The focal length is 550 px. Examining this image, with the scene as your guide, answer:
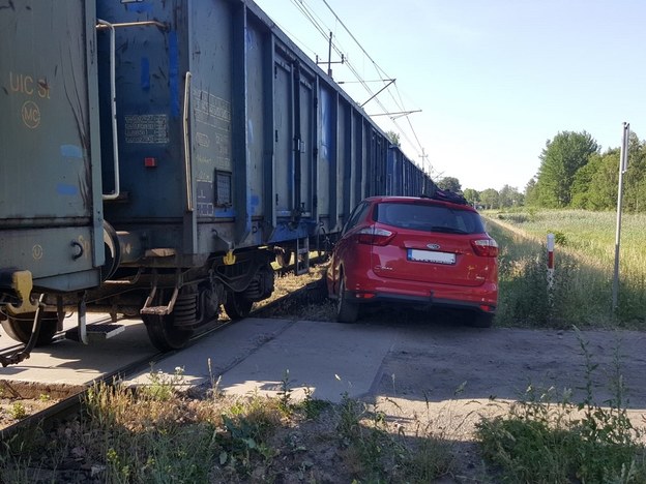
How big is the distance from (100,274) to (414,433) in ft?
7.90

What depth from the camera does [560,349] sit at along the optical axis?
20.4ft

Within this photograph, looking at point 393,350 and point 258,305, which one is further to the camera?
point 258,305

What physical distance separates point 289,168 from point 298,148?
14.6 inches

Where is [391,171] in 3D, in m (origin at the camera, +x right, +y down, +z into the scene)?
(2.38, -2.46, 19.00)

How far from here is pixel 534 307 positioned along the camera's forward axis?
25.7 ft

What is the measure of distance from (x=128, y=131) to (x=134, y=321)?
345 centimetres

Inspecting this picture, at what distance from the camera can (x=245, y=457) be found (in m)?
3.40

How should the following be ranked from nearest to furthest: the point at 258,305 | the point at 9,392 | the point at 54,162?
1. the point at 54,162
2. the point at 9,392
3. the point at 258,305

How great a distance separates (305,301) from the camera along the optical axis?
9336 mm

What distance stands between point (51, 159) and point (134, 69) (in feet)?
7.12

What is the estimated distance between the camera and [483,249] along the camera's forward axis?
6619 mm

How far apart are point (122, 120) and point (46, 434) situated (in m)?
2.77

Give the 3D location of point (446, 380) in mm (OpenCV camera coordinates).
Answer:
(1128, 1261, 5003)

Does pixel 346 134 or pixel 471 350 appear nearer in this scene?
pixel 471 350

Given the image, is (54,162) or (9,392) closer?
(54,162)

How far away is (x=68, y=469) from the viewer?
3.34 m

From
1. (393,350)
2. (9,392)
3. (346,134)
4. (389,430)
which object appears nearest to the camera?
(389,430)

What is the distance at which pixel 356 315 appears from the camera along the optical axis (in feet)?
24.0

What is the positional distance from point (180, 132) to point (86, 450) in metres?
2.70

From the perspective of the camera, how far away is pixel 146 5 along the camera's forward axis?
4884mm

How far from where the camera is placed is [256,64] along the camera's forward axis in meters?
6.42

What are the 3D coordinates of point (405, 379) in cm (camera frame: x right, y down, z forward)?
(75, 125, 501)
